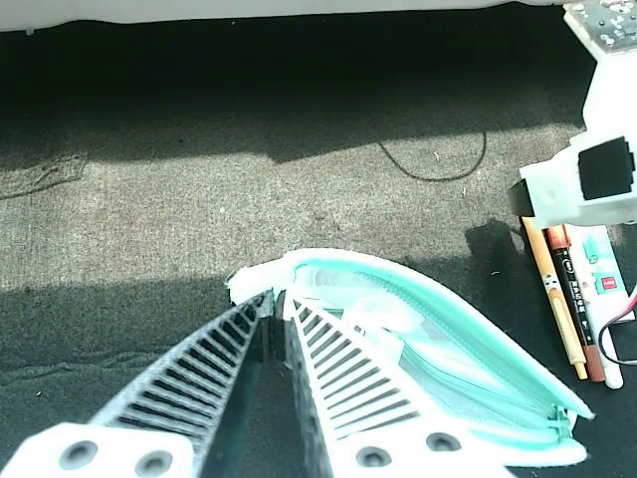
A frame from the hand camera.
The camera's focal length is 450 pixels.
Could you estimate how far the spot at pixel x=28, y=245 is from the camera, in metres? Leave out the unit.
=> 0.278
Which would the camera see as farther away: the spot at pixel x=193, y=365 or the spot at pixel x=101, y=54?
=> spot at pixel x=101, y=54
What's the depth to the spot at pixel x=75, y=106, in metres? Leave out the unit.
=> 0.292
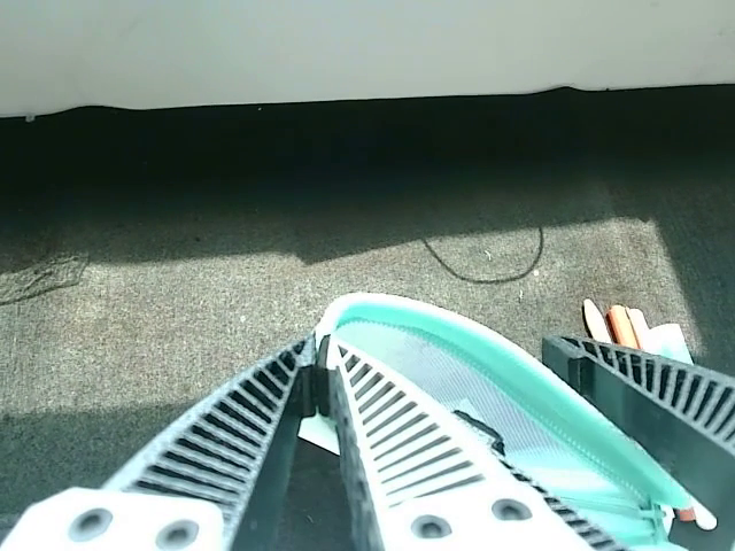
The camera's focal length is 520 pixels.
Could you estimate how far the white wall seen at x=346, y=47 is from the camera, in metres? Leave out the unit.
=> 0.321
Which would the camera see as farther away: the spot at pixel x=106, y=216 or the pouch seen at x=459, y=367?
=> spot at pixel x=106, y=216
What's the depth to the spot at pixel x=484, y=110, in metres? Leave out the unit.
=> 0.360
